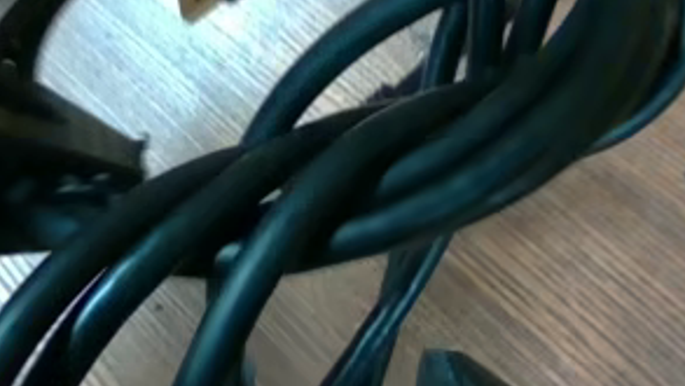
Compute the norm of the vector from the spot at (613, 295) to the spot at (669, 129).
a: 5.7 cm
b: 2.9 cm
a
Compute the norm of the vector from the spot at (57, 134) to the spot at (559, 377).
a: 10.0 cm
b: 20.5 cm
b
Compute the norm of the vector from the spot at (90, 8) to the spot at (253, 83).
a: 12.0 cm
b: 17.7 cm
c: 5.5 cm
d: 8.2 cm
d
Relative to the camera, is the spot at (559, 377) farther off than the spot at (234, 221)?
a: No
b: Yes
b
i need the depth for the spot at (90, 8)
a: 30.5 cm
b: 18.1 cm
a
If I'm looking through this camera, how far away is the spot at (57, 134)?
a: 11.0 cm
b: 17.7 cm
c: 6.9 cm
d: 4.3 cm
a
